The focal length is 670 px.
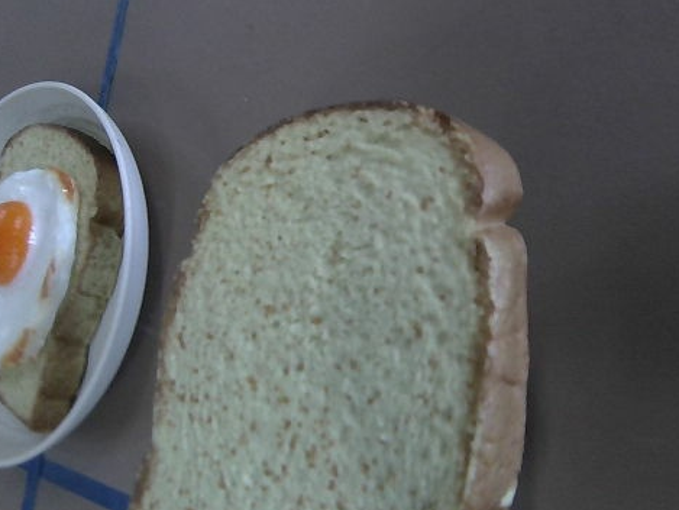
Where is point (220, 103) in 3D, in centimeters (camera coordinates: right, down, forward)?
(-5.8, -7.5, 33.1)

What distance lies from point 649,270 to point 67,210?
0.266m

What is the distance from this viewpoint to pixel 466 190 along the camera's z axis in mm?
144

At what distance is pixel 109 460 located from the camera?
343 mm

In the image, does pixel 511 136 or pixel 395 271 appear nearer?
pixel 395 271

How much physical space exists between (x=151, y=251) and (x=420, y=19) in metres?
0.176

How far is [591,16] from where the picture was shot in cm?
22.9

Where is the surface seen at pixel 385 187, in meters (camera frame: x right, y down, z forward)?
(0.011, -0.016, 0.154)

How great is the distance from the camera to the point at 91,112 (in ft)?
1.143

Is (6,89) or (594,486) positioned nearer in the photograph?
(594,486)

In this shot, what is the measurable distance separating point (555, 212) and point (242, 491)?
0.137 meters

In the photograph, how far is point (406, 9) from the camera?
0.275 metres

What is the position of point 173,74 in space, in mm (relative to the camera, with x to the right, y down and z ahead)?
(-88, -95, 356)

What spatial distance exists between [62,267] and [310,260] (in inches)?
8.24

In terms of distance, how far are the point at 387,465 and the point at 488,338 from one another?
1.37 inches

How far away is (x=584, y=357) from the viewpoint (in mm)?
216

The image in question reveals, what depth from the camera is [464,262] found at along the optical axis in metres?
0.141

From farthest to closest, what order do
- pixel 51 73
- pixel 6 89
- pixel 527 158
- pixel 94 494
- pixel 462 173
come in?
1. pixel 6 89
2. pixel 51 73
3. pixel 94 494
4. pixel 527 158
5. pixel 462 173

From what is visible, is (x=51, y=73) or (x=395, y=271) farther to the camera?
(x=51, y=73)

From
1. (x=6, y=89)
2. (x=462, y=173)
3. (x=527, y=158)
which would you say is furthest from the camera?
(x=6, y=89)

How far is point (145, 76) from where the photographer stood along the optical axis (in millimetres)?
369

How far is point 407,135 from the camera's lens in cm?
15.4

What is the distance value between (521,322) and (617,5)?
14.4cm
